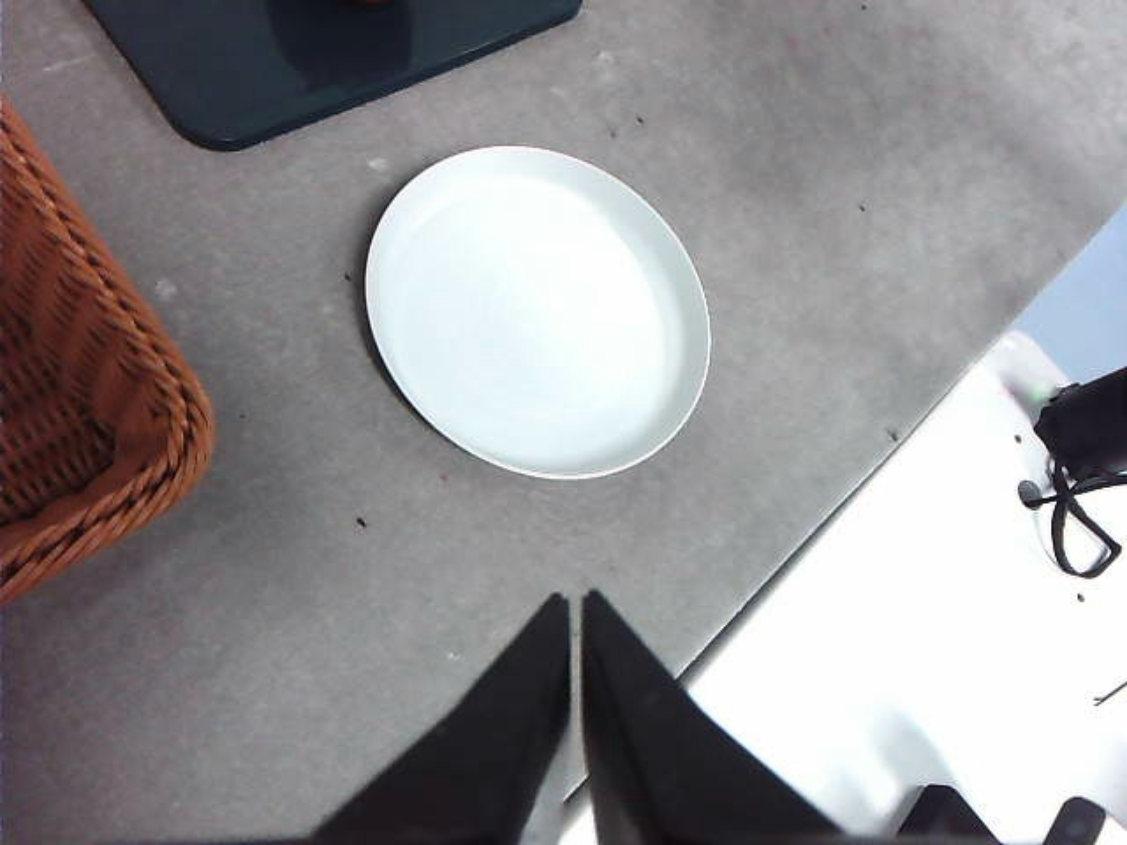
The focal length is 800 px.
Before I do anything, I need to know how wide the plate near (537, 312) is.
The plate near (537, 312): about 7.4 inches.
Depth-wise, which is further back, the plate near (537, 312) or the basket near (108, 435)?
That would be the plate.
